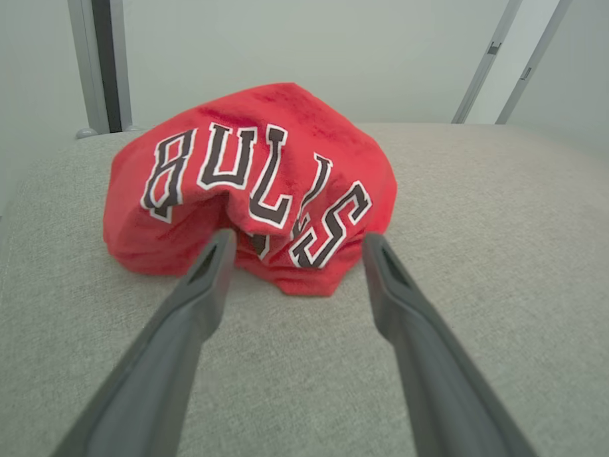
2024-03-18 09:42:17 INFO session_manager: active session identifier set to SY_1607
Q: Can you tell how far the crumpled red basketball jersey at pixel (250, 167) is from the camera in metres?
A: 0.169
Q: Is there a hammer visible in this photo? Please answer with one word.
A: No
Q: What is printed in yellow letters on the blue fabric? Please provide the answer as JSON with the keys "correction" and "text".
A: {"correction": "The fabric is red, and its letters are white with dark outlines.", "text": "BULLS"}
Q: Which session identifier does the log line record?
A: The identifier is SY_1607.
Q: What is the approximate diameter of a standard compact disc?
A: A standard compact disc is approximately 12 centimetres in diameter.
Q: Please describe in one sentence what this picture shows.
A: A crumpled piece of red fabric with lettering lies on a grey, textured surface, with two gripper fingers visible in the foreground and a pale panel with metal framing behind.
